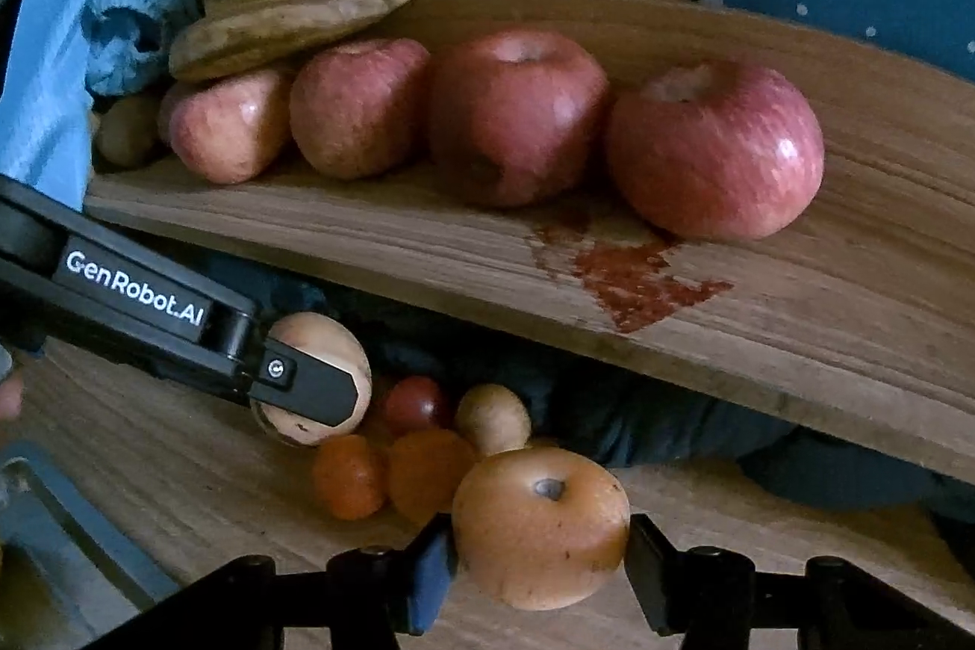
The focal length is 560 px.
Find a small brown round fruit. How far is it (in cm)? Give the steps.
Location: (540, 520)
Edge pixels: (541, 448), (541, 610)
Span in the image = 610 - 448 = 162 px
Actual span ≈ 4.0 cm
Distance from the camera = focal length * actual span / span in the image = 560 * 4.0 / 162 = 13.8 cm
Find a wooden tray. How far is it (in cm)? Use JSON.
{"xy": [943, 314], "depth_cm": 14.9}
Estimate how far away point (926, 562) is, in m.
0.16
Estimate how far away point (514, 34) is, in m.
0.17
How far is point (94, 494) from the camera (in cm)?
19.5
